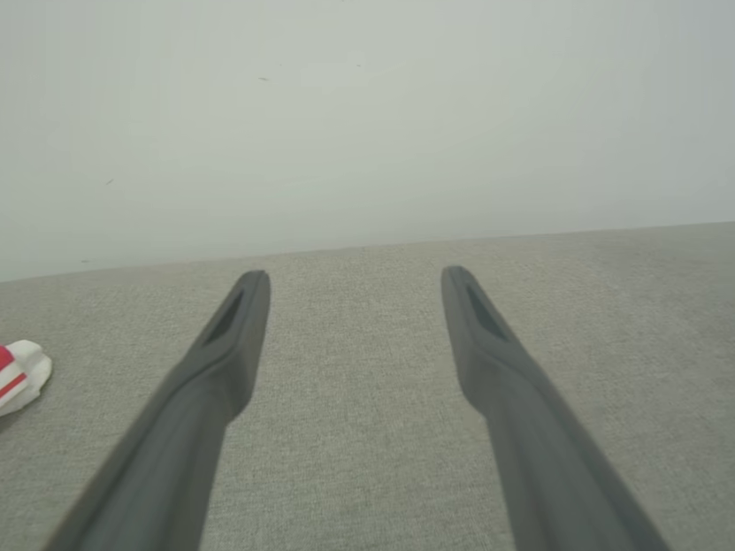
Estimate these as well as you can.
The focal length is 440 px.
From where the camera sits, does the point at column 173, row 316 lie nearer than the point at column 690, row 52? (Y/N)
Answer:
Y
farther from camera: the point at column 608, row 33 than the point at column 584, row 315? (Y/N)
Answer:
Y
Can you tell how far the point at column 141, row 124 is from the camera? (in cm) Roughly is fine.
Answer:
About 52 cm.
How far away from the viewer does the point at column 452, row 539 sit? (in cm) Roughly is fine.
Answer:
Looks like 20 cm.
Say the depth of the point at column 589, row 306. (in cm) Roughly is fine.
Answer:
Close to 35 cm.
